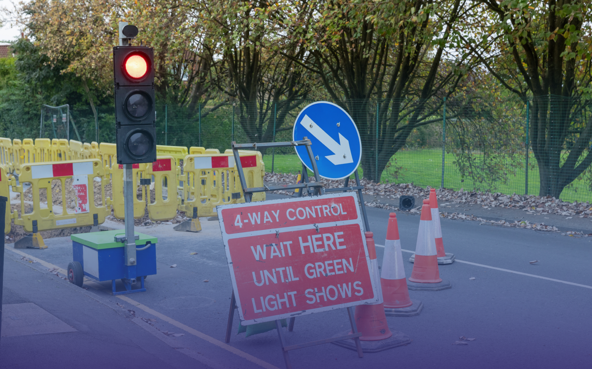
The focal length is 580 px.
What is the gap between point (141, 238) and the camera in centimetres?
693

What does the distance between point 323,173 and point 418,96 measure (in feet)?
44.9

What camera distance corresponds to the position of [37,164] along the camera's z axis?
31.4 feet

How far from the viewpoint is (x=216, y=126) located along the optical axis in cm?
2400

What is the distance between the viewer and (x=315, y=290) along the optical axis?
4.70 meters

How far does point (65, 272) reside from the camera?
7.72 metres

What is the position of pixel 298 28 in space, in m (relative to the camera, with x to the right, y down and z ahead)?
(0.07, -4.30, 15.88)

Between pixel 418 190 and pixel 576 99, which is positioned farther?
pixel 418 190

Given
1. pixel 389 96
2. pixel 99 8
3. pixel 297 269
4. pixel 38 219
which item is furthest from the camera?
pixel 99 8

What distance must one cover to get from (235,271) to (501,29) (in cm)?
1122

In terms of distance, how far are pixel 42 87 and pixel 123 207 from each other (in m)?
24.3

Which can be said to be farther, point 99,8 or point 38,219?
point 99,8

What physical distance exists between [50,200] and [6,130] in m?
29.2

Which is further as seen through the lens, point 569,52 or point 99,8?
point 99,8

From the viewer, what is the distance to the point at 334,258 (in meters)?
4.84

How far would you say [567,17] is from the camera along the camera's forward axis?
1293 centimetres

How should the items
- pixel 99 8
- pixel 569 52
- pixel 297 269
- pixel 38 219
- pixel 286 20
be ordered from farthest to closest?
pixel 99 8 > pixel 286 20 > pixel 569 52 > pixel 38 219 > pixel 297 269

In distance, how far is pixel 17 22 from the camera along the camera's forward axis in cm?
2967

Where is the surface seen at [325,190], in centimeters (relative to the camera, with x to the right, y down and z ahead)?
(32, 7, 628)

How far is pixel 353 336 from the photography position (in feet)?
15.4

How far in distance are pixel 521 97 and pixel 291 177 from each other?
8.19 m

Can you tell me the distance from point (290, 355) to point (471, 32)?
1441 centimetres

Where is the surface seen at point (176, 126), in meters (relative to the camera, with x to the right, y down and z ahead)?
(-5.36, -2.62, 25.91)
